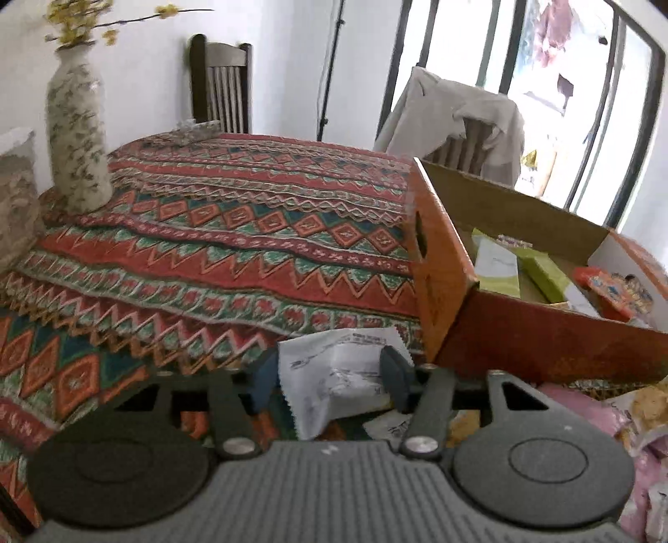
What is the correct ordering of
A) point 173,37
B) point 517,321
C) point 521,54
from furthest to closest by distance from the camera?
point 521,54, point 173,37, point 517,321

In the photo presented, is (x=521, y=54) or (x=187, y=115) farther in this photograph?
(x=521, y=54)

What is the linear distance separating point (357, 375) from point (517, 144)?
3.924ft

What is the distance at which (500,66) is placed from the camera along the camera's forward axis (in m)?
1.45

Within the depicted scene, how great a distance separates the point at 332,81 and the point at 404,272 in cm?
168.5

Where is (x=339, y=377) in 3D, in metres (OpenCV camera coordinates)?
(0.003, 0.043, 0.132)

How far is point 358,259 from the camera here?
266mm

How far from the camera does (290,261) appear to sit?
0.25 metres

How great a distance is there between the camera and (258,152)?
47.7 centimetres

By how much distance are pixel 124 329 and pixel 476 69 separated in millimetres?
2193

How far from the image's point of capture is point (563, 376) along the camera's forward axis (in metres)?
0.17

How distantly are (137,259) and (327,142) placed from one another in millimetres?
1691

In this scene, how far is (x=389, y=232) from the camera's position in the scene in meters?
0.32

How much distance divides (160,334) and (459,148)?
3.853 feet

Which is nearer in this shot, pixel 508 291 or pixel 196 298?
pixel 196 298

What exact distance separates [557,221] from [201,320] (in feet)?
1.36

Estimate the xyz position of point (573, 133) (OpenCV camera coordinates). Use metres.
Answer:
(2.907, -1.748, 2.609)

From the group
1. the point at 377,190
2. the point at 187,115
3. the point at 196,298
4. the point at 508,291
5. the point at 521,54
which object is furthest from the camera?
the point at 521,54

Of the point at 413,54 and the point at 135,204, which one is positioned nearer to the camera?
the point at 135,204

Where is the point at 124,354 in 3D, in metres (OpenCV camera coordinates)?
(-0.123, 0.045, 0.152)

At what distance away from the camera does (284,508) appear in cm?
4.1

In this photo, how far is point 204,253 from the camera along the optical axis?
24.0 centimetres

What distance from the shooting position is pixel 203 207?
0.986 feet
